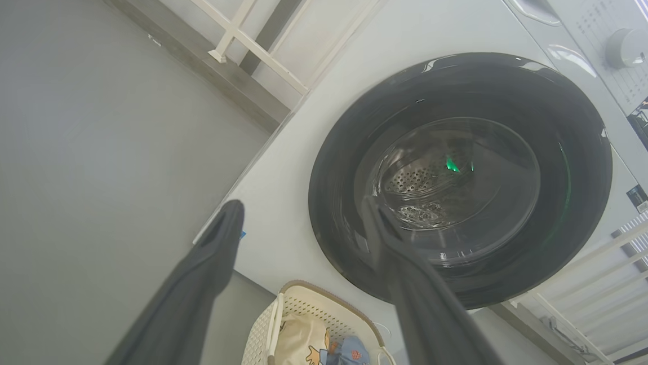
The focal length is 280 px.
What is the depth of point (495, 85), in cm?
37.9
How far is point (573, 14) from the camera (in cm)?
36.0
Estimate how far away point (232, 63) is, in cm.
131.1
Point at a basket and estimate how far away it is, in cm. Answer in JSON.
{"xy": [265, 333], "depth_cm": 49.0}
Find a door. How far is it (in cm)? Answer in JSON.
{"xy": [344, 196], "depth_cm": 49.2}
